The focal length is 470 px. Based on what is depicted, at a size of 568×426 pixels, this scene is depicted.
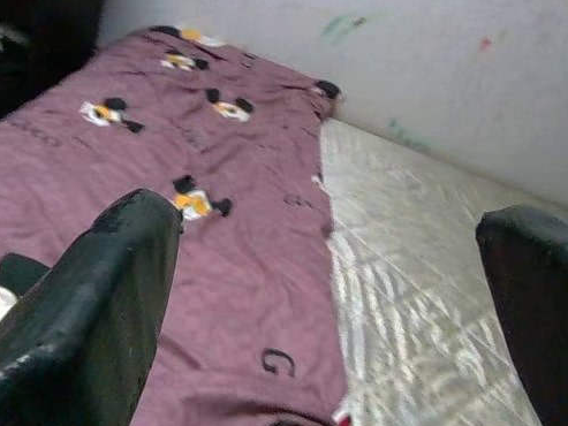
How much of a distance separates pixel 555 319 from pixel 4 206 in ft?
2.30

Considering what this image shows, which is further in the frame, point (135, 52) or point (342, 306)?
point (135, 52)

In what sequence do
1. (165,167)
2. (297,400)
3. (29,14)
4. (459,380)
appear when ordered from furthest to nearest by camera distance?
(29,14) > (165,167) > (459,380) > (297,400)

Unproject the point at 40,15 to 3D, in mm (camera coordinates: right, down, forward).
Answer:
(-564, -459, 1069)

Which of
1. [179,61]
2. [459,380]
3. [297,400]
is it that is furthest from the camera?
[179,61]

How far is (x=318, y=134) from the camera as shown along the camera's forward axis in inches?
49.02

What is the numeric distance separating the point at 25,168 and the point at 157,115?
0.33 meters

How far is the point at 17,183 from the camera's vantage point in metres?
0.68

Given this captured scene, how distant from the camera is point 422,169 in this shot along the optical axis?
1.38 meters

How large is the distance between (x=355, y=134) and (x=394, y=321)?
787 millimetres

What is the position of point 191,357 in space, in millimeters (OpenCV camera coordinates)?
(-104, 161, 531)

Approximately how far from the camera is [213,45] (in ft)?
4.44

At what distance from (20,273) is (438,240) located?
0.81 metres

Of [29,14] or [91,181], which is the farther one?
[29,14]

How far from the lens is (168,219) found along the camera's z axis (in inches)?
3.73

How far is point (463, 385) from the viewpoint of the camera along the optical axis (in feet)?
2.25

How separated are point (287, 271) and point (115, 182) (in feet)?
1.04

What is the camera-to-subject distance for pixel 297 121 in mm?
1245

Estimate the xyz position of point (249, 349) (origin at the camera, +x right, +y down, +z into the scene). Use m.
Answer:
(-0.042, 0.164, 0.569)

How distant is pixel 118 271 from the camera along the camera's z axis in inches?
2.69

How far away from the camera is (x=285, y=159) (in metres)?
1.03

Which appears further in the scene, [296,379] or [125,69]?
[125,69]

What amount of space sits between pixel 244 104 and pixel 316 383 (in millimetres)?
814
